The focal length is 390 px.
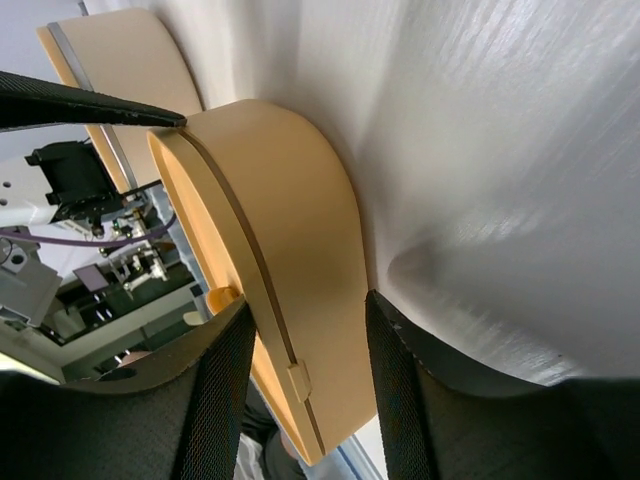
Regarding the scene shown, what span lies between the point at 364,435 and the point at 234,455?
22.0cm

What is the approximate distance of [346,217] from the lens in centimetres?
14.1

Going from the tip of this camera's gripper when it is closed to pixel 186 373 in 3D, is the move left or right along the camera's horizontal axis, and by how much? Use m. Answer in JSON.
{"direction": "left", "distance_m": 0.021}

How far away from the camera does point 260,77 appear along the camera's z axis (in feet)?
0.559

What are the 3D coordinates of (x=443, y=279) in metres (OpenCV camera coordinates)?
(0.039, 0.011, 0.123)

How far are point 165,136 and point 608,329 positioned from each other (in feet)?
0.465

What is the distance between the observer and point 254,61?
0.551ft

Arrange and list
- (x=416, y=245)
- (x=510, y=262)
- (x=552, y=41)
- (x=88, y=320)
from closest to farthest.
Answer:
(x=552, y=41) → (x=510, y=262) → (x=416, y=245) → (x=88, y=320)

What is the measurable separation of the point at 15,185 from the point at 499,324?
1.561ft

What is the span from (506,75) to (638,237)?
0.125ft

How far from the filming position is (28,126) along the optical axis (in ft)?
0.376

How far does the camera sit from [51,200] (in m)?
0.425

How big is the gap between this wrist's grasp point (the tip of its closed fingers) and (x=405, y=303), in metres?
0.037

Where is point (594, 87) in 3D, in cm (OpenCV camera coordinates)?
(4.5, -2.6, 6.4)

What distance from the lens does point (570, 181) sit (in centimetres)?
7.4

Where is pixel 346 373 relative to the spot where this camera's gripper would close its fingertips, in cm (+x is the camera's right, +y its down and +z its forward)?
(1.5, 3.6, 2.0)

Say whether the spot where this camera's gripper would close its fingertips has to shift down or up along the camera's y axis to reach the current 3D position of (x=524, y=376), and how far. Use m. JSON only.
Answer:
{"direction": "down", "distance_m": 0.018}

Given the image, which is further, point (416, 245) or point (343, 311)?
point (343, 311)

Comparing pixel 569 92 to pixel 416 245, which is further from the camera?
pixel 416 245

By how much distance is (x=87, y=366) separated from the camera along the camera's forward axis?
3.932 m

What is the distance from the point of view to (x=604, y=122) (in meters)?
0.065

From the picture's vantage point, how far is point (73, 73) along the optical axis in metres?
0.224

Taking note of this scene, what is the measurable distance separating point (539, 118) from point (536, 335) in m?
0.056

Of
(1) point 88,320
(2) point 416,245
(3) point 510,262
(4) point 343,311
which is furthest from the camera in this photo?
(1) point 88,320

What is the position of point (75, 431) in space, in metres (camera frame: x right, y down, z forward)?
(-0.027, 0.021, 0.043)

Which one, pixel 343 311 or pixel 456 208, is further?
pixel 343 311
